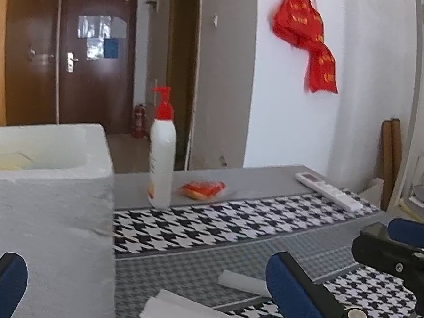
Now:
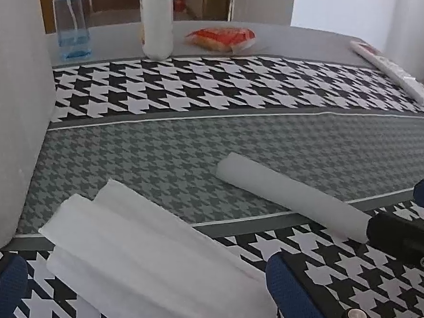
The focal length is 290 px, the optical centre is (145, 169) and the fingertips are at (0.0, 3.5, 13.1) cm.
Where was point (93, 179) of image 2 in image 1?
[149, 290]
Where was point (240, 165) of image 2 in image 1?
[230, 276]
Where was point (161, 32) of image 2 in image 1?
[165, 191]
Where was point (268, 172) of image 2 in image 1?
[246, 278]
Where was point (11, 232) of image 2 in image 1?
out of view
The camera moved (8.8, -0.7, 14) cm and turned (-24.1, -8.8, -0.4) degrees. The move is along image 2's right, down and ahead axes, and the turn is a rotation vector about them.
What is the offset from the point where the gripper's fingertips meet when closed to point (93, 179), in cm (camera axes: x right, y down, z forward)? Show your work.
Same point in image 1: (149, 290)
Lens distortion: small
Without the rotation = (149, 290) rotated by (24.1, 8.8, 0.4) degrees = (192, 162)
Shift in x = 192 - 93 = 99 px
Pixels from centre = 192 - 145 = 47 px
Depth = (focal length * move right - pixels from centre * move ahead) / shift = (290 * 8.8 - 47 * 14) / 99 = (2552 - 658) / 99 = 1894 / 99 = 19.1 cm
Right of the camera = (x - centre x) * depth / focal length = (93 - 145) * 19.1 / 290 = -3.4 cm
Down from the camera = (y - centre y) * depth / focal length = (179 - 169) * 19.1 / 290 = 0.7 cm
From the fingertips = (right, down, depth) - fingertips = (-3.4, 0.7, 19.1) - (0.0, 3.5, 13.1) = (-3.4, -2.8, 6.0) cm
Would the fingertips close on that exact spot? no
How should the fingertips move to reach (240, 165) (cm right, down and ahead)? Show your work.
Same point in image 1: (230, 276)
Lens distortion: too large to triangulate
Depth: about 17.7 cm
Right of the camera: about 6.0 cm
Down from the camera: about -0.3 cm
From the fingertips = (right, down, depth) - fingertips = (6.0, -0.3, 17.7) - (0.0, 3.5, 13.1) = (6.0, -3.8, 4.6) cm
Would the fingertips close on that exact spot? no
